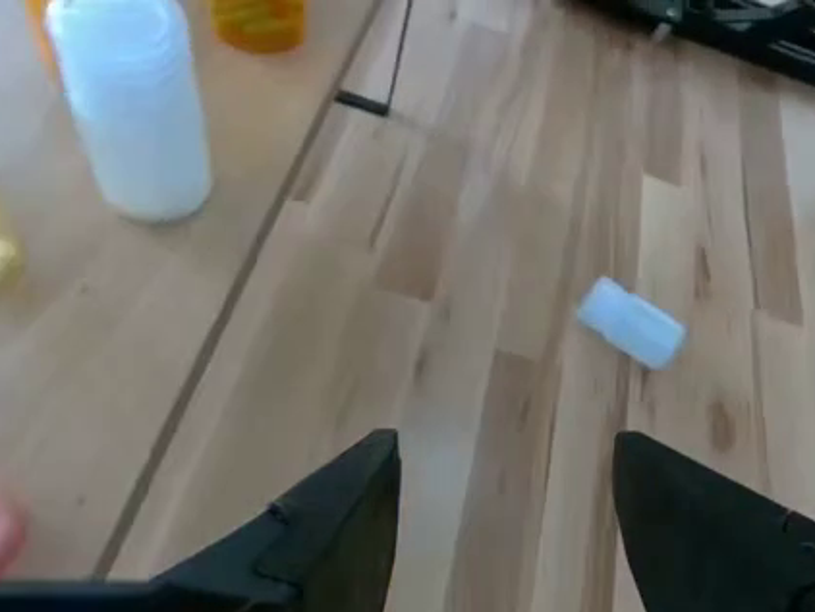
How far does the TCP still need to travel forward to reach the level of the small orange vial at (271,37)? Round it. about 0.17 m
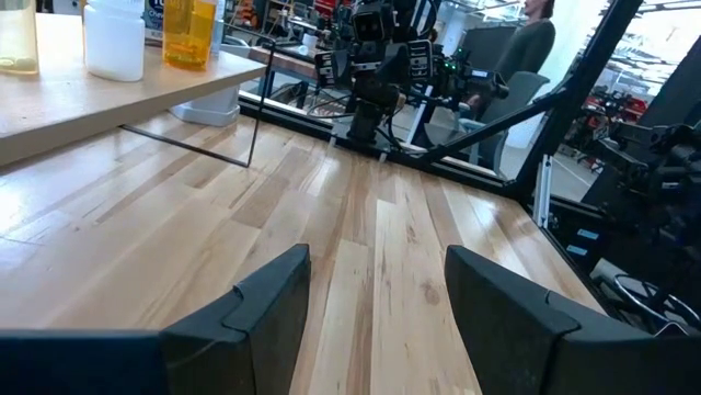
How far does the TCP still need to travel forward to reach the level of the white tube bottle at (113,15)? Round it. about 0.15 m
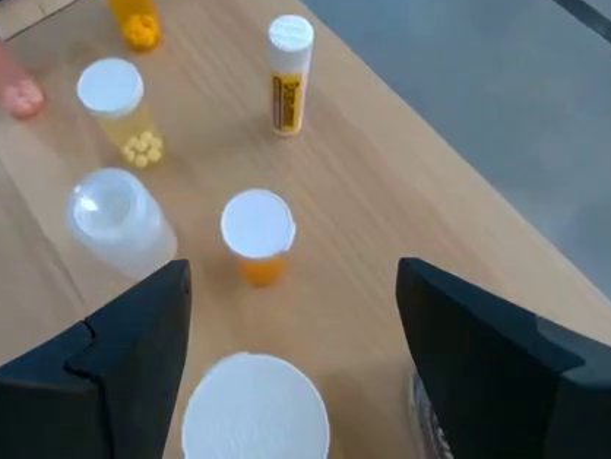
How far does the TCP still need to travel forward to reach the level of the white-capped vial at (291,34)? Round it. about 0.10 m
